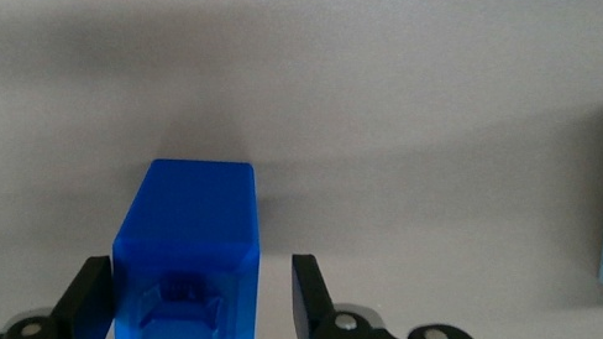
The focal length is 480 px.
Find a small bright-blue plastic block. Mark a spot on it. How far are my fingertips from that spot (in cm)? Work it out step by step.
Where the fingertips would meet: pixel (205, 264), depth ≈ 15.5 cm
Small bright-blue plastic block: pixel (187, 286), depth ≈ 14.0 cm
Forward = object depth − fingertip depth = 14.0 − 15.5 = -1.5 cm
Right of the fingertips ≈ -0.5 cm
Down from the fingertips ≈ 0.1 cm
Distance = √(forward² + right² + down²) = √((-1.5)² + (-0.5)² + 0.1²) = 1.6 cm
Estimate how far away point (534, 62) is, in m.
0.198
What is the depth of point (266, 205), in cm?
21.3
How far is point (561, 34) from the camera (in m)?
0.196
